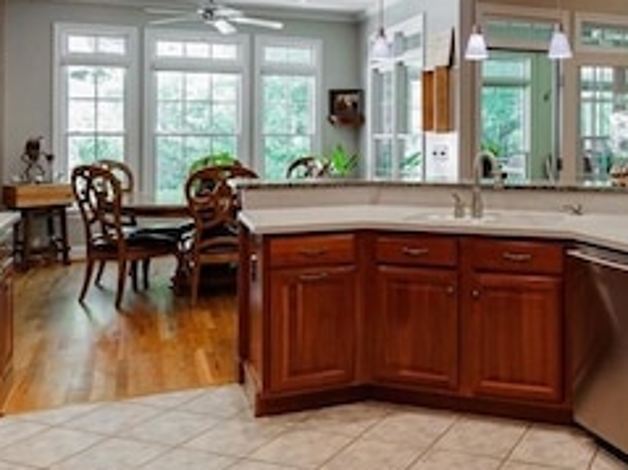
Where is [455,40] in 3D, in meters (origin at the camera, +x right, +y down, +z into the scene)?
(1.25, -1.72, 6.34)

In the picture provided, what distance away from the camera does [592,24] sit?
630 centimetres

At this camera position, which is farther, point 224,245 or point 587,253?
point 224,245

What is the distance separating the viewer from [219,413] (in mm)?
3784

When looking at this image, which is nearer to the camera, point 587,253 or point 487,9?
point 587,253

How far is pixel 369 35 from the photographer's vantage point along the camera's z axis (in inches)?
347

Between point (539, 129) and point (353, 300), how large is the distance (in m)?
3.98

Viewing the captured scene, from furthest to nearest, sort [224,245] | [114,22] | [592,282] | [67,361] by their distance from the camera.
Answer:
[114,22] → [224,245] → [67,361] → [592,282]

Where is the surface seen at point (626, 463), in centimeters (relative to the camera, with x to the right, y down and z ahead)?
(122, 89, 285)

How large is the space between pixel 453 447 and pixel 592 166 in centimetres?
427

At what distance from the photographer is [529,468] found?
9.53 feet

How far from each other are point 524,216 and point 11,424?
8.13 ft

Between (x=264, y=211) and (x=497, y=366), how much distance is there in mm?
1420

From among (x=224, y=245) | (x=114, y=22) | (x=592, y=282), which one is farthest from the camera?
(x=114, y=22)

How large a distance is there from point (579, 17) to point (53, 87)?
217 inches

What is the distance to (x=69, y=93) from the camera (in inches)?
337

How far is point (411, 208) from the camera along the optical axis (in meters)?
4.01

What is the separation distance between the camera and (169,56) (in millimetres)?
8766

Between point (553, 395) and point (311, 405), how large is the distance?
44.5 inches

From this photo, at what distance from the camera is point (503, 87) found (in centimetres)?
694

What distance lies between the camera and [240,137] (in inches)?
355

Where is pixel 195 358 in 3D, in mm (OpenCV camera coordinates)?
(-615, 676, 4687)

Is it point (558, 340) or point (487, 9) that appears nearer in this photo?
point (558, 340)
